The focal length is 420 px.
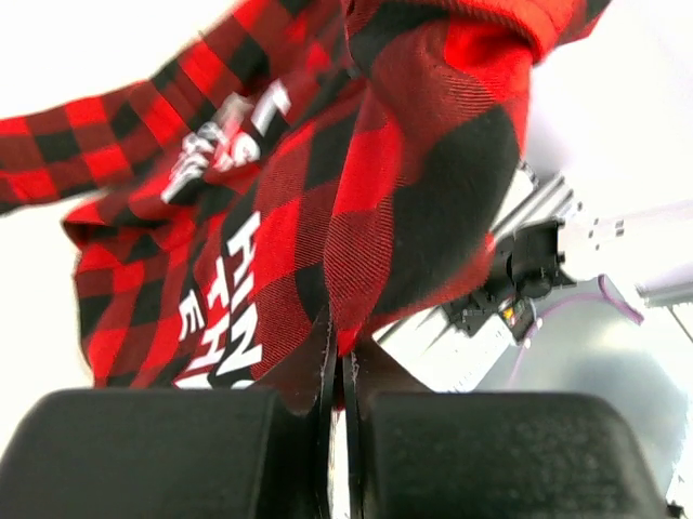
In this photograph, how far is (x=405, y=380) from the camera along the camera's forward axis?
3.29 inches

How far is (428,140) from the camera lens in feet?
0.35

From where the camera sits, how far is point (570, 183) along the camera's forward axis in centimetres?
79.7

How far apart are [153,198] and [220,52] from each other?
148mm

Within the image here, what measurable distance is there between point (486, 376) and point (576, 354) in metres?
0.20

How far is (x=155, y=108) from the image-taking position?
401 millimetres

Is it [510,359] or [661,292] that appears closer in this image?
[510,359]

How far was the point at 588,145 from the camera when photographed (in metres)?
0.73

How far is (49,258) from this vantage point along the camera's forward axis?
41.1cm

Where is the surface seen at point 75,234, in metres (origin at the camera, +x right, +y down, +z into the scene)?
(-0.257, -0.028, 0.393)

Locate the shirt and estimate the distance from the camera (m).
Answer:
[413,162], 0.110 m

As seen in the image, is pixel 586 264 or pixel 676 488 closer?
pixel 586 264

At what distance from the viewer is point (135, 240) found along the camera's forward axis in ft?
1.26

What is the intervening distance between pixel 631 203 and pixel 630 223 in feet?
1.17

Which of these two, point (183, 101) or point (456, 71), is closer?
point (456, 71)

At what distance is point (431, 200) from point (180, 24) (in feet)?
1.92

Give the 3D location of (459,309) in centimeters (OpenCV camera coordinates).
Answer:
(15.7, 6.5, 59.5)

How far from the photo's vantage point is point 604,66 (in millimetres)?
646
